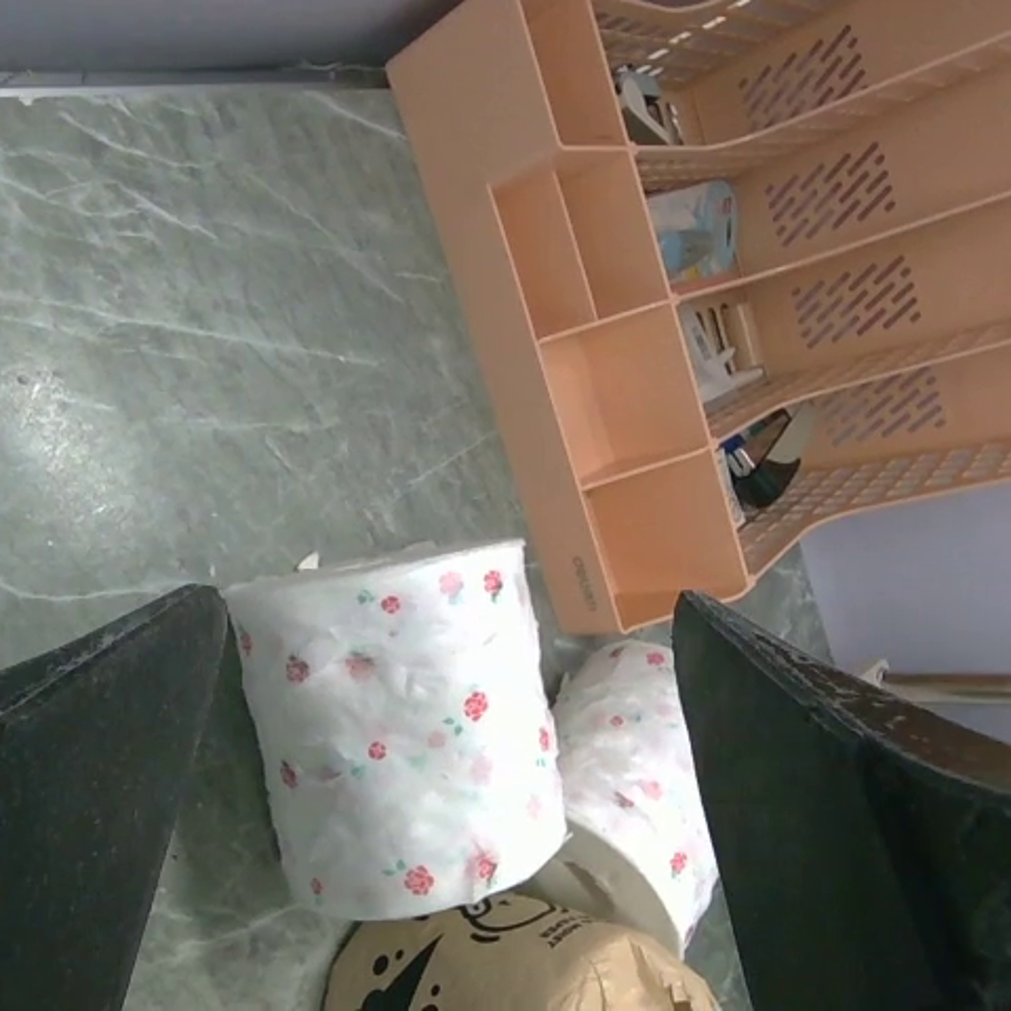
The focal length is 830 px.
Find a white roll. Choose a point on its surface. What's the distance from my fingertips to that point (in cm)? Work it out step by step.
Where the fingertips would meet: at (484, 615), depth ≈ 14.9 cm
White roll: at (392, 668), depth ≈ 26.7 cm
Forward = object depth - fingertip depth = 26.7 - 14.9 = 11.8 cm
Right of the fingertips ≈ -2.9 cm
Down from the fingertips ≈ 3.2 cm
Total distance = √(forward² + right² + down²) = √(11.8² + (-2.9)² + 3.2²) = 12.6 cm
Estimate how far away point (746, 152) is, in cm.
53.8
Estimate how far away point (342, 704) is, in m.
0.267
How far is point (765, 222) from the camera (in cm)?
63.0
